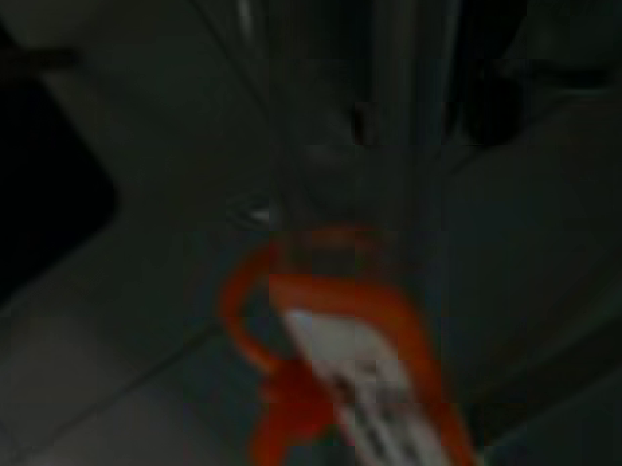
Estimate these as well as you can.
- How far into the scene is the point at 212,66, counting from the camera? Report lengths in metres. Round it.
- 0.69 m
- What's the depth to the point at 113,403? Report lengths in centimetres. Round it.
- 84 cm
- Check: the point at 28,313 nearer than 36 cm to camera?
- No
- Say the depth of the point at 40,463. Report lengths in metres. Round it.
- 0.90 m
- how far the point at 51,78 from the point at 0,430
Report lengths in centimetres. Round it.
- 57 cm
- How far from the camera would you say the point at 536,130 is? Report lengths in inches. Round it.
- 24 in
